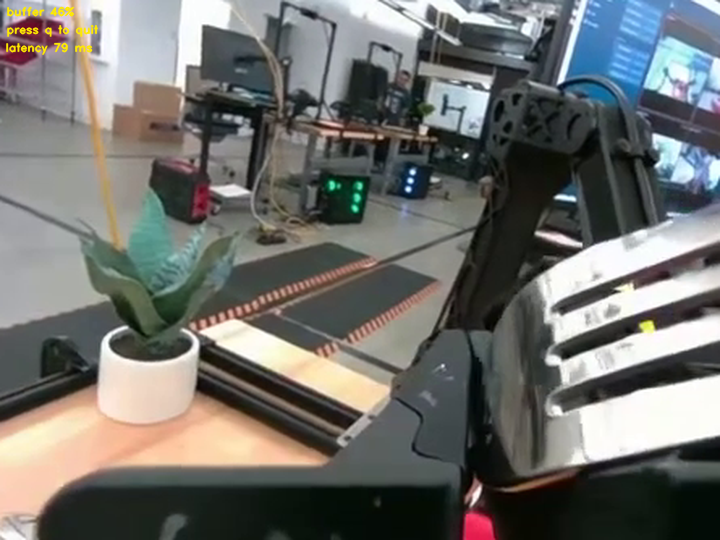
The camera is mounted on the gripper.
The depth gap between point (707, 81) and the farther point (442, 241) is 3977 millimeters.
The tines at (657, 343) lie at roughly 66 millimeters from the camera.
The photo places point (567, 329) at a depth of 75 millimeters.
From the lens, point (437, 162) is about 5894 millimeters away.
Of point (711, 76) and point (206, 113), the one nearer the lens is point (711, 76).
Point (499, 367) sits 83 millimeters from the camera.
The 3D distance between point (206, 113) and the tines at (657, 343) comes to 4469 millimeters.
